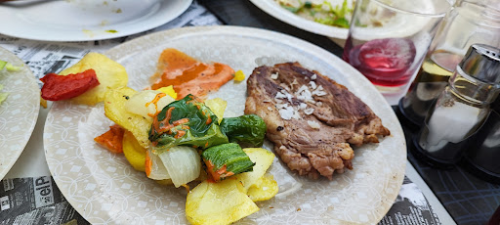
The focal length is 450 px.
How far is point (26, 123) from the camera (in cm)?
32.4
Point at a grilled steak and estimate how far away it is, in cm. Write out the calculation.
Location: (311, 118)
Edge pixels: (248, 77), (377, 142)
Apparent span = √((377 - 248)² + (142 - 77)²) = 144 px
True span ≈ 12.1 cm
Distance = focal length × true span / apparent span = 450 × 12.1 / 144 = 37.8 cm
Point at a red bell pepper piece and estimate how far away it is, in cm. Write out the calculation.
Location: (67, 85)
Edge pixels: (42, 90), (97, 78)
Apparent span = √((97 - 42)² + (90 - 78)²) = 56 px
True span ≈ 4.3 cm
Distance = focal length × true span / apparent span = 450 × 4.3 / 56 = 34.6 cm
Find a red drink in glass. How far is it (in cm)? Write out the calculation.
Location: (383, 60)
Edge pixels: (344, 54), (411, 65)
Apparent span = √((411 - 344)² + (65 - 54)²) = 68 px
True span ≈ 7.1 cm
Distance = focal length × true span / apparent span = 450 × 7.1 / 68 = 47.0 cm
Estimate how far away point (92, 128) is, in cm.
34.7
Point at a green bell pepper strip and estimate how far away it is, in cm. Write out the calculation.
Location: (186, 126)
Edge pixels: (149, 129), (217, 124)
Apparent span = √((217 - 149)² + (129 - 124)²) = 68 px
True span ≈ 4.8 cm
Distance = focal length × true span / apparent span = 450 × 4.8 / 68 = 31.8 cm
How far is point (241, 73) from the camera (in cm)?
43.3
